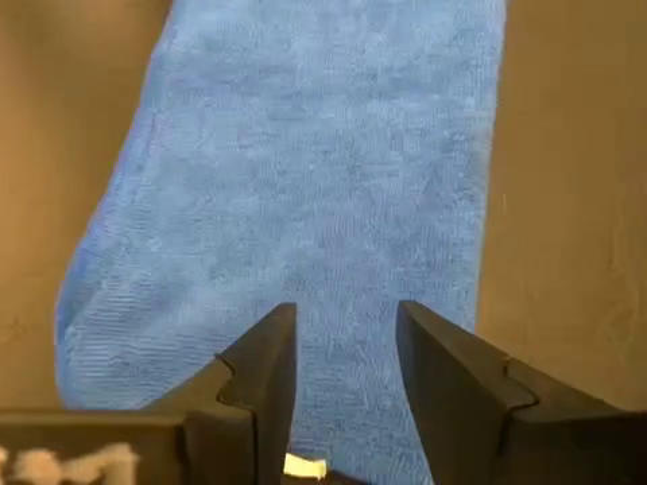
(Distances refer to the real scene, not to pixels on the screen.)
<question>Distance, the spot at pixel [430, 105] to the spot at pixel [421, 20]? Use a full sentence.</question>
<answer>A straight line from the spot at pixel [430, 105] to the spot at pixel [421, 20] would be 1.6 inches long.</answer>
<question>distance from camera to the spot at pixel [421, 20]? Use a full sentence.</question>
<answer>The spot at pixel [421, 20] sits 7.0 inches from the camera.</answer>
<question>distance from camera to the spot at pixel [480, 105]? Use a full sentence.</question>
<answer>The spot at pixel [480, 105] lies at roughly 6.4 inches from the camera.</answer>
